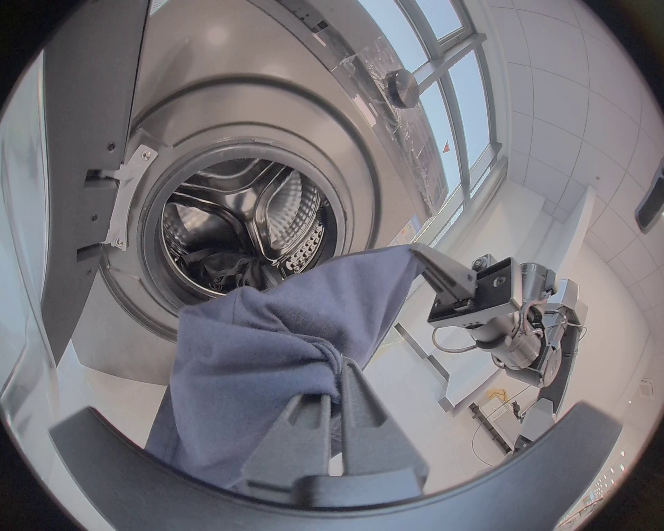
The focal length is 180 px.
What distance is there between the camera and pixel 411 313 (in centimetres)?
218.8

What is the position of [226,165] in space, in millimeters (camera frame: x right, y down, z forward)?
(-268, -252, 380)

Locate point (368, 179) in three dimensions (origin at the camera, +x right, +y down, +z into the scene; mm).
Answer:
(59, -137, 269)

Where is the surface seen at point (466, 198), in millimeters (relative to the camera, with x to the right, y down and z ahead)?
(1741, -854, 1901)

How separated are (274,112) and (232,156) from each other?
0.07 metres

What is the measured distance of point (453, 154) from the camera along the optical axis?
141.6 cm

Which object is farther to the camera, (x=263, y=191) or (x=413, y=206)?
(x=263, y=191)

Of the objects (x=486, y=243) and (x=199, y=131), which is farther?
(x=486, y=243)

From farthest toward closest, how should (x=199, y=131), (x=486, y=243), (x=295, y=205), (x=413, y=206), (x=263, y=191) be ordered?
(x=486, y=243) > (x=295, y=205) > (x=263, y=191) > (x=413, y=206) > (x=199, y=131)

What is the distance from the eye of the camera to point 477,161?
170.4 cm

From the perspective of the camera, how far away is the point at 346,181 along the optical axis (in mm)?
258

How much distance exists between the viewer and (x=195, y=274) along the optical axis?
13.16 inches

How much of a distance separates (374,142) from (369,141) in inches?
0.41

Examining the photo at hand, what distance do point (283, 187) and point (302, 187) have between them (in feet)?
0.23

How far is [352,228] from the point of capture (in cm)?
32.4

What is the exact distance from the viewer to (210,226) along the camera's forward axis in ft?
1.47

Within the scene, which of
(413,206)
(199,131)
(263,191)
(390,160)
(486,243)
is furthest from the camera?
(486,243)

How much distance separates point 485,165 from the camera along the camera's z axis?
1668mm

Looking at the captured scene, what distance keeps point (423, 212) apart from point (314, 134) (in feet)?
0.98

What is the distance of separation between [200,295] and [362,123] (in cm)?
39.7

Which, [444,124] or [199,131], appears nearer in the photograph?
[199,131]

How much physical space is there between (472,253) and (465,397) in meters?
1.69

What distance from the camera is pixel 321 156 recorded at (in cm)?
21.9
